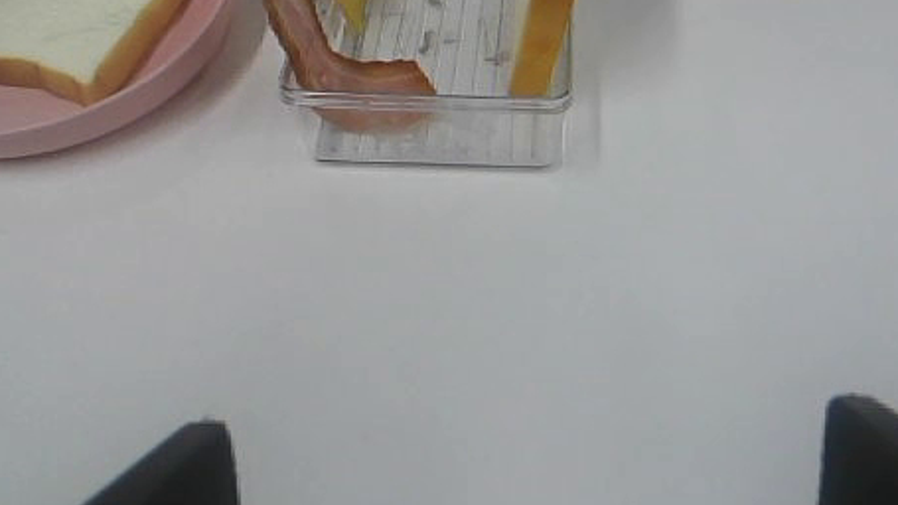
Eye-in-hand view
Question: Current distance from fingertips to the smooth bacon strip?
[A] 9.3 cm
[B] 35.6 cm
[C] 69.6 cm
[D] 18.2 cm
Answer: B

